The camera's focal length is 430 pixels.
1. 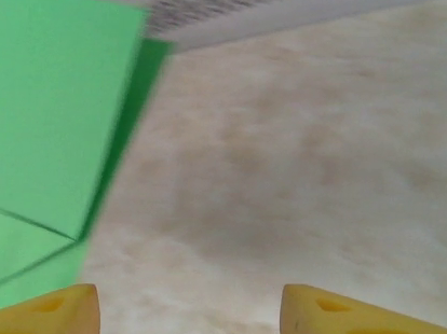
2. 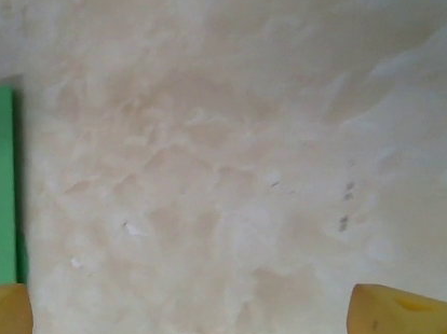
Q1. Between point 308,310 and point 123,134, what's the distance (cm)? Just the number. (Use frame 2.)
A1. 13

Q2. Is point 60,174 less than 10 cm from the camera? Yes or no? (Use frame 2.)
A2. No

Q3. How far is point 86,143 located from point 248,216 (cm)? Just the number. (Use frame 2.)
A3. 11

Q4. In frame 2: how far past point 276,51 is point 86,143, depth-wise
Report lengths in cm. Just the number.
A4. 6

